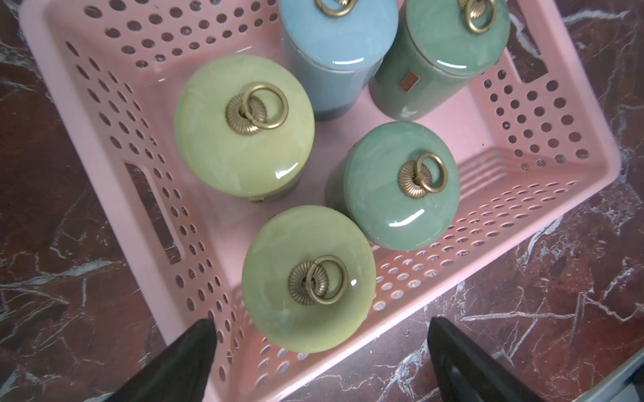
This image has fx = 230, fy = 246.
If the gripper's fingertips are the origin and the axes are the camera's (x right, y forward, z up), what are the olive-green tea canister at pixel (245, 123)'s coordinates in millimeters? -> (-41, 25, 89)
